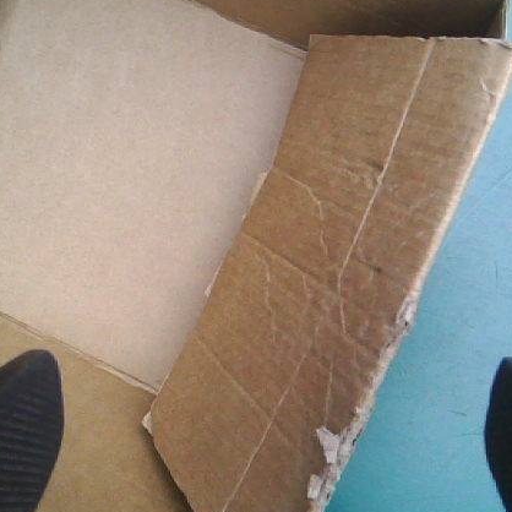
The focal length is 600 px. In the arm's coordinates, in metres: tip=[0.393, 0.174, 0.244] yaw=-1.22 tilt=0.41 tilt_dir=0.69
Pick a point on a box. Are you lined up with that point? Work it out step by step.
Box: pixel (185, 183)
Spot straight below the gripper: (319, 315)
Gap right in the image ≈ -0.065 m
Gap up in the image ≈ 0.061 m
Image right, in the arm's axes = (cos(yaw), sin(yaw)) = (cos(-1.22), sin(-1.22)) = (0.344, -0.939)
Image up, in the arm's axes = (-sin(yaw), cos(yaw)) = (0.939, 0.344)
Move = gap right × image right + gap up × image up = -0.065 × (0.344, -0.939) + 0.061 × (0.939, 0.344) = (0.035, 0.082) m
Target = tip + move = (0.393, 0.174) + (0.035, 0.082) = (0.428, 0.256) m
Length of the move = √(0.035² + 0.082²) = 0.089 m
Lined up (within 0.02 m)? 0.089 ≥ 0.02, so no
